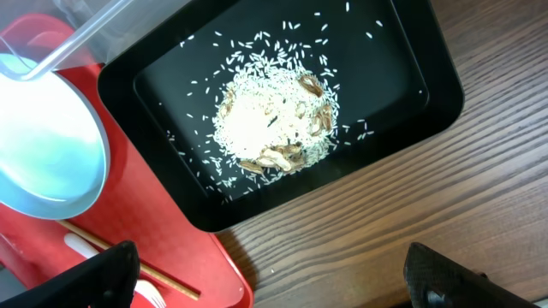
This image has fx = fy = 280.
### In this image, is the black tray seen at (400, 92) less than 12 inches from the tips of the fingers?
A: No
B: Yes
B

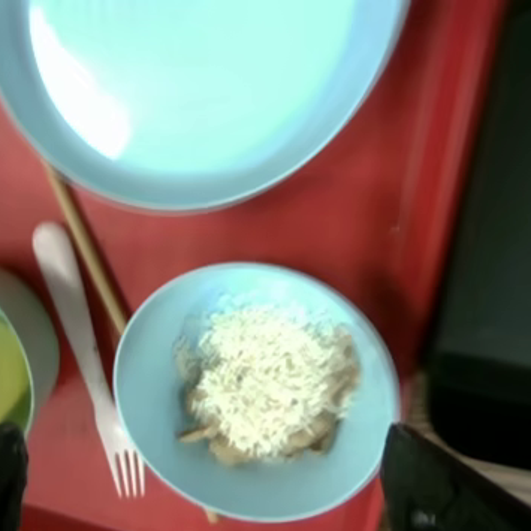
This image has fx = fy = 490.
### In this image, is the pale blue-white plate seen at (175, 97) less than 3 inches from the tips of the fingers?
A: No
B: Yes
A

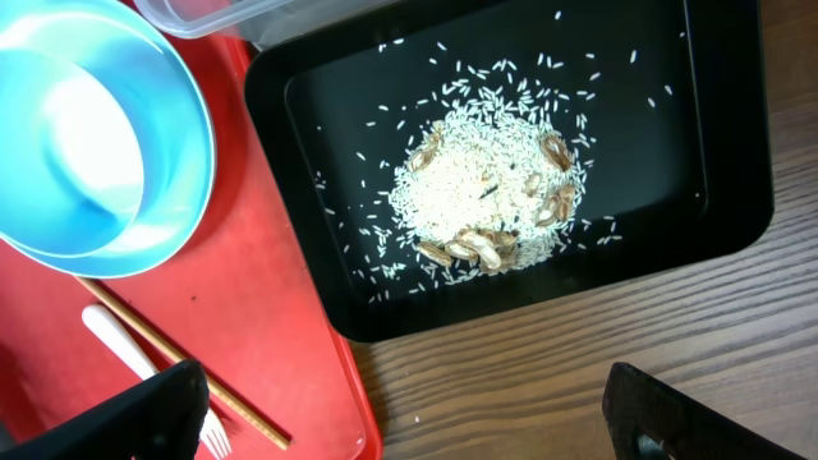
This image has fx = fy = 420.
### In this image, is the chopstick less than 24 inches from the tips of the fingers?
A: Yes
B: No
A

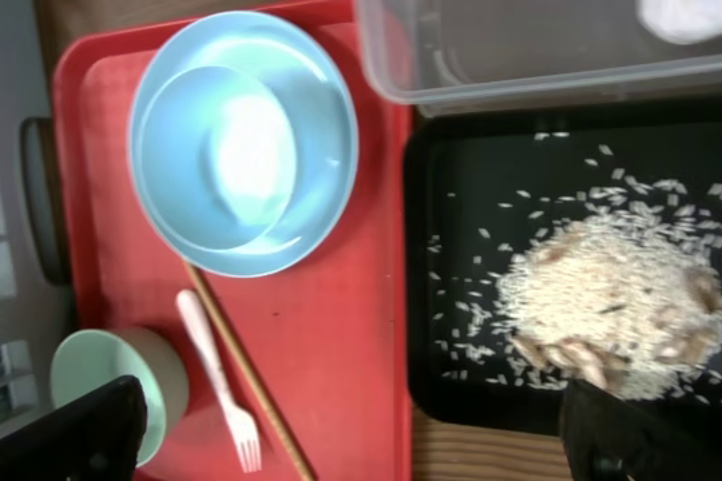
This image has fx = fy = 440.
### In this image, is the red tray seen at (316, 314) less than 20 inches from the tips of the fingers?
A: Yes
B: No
A

